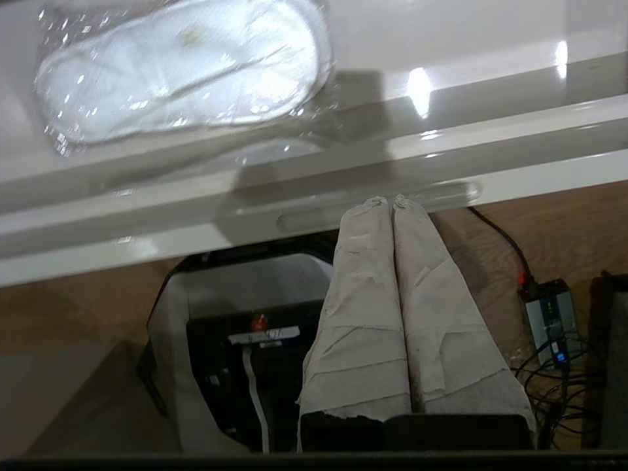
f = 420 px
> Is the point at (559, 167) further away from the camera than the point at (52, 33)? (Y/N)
N
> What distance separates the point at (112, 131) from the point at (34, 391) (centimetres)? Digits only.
87
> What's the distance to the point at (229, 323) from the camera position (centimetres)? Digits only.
74
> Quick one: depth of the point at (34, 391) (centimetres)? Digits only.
102
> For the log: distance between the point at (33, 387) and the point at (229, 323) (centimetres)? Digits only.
62
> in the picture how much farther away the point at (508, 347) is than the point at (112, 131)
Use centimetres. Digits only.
53
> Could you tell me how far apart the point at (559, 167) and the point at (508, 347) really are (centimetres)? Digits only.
88
